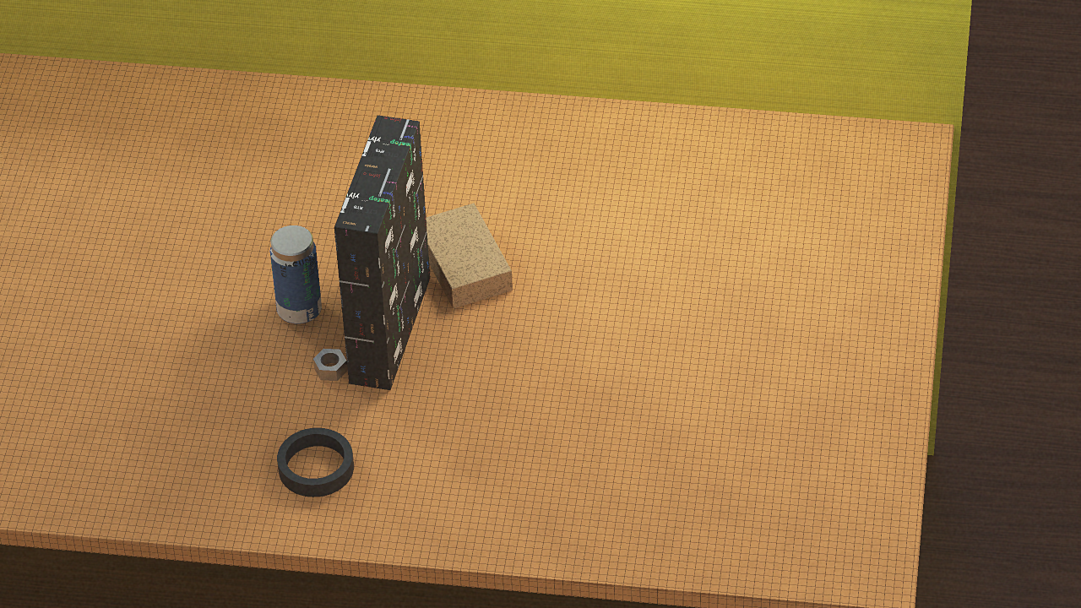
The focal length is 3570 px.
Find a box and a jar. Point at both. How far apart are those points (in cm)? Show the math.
Box: at (466, 257), depth ≈ 481.5 cm
Jar: at (296, 274), depth ≈ 471.6 cm
Offset across the image ≈ 22.5 cm
Depth offset = 481.5 - 471.6 = 9.9 cm
Total distance = sqrt(offset across the image^2 + depth offset^2) = sqrt(22.5^2 + 9.9^2) = 24.6 cm
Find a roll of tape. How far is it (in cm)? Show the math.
Pixel: (317, 484)
Opposite edges: (278, 466), (352, 458)
Size in the image = sqrt((352 - 278)^2 + (466 - 458)^2) = 74 px
Physical size ≈ 9.5 cm
Distance = focal length * physical size / size in the image = 3570 * 9.5 / 74 = 458.3 cm
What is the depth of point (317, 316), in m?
4.793
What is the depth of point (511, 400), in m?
4.688
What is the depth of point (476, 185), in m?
4.966
